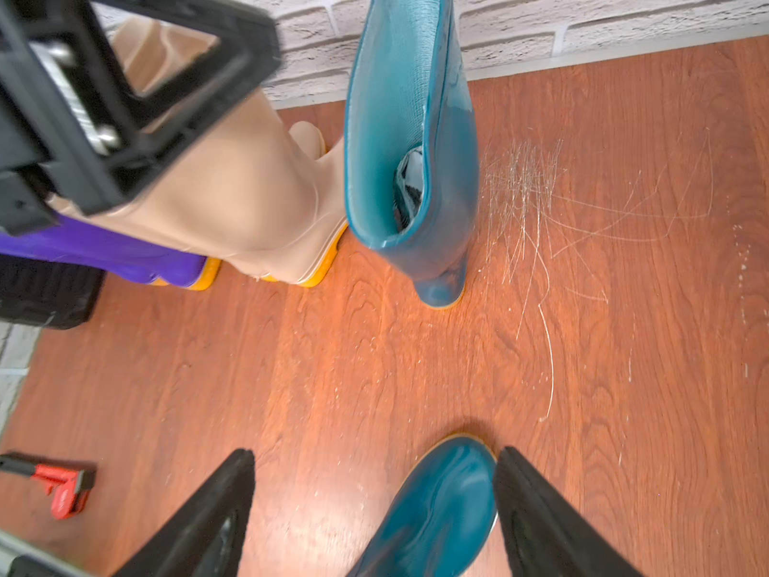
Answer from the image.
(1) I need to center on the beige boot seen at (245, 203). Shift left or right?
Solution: Left
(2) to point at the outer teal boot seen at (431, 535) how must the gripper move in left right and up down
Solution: Right 5.2 cm / down 24.5 cm
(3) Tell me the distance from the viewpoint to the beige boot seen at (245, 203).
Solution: 30.0 cm
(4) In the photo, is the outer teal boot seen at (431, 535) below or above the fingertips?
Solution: Below
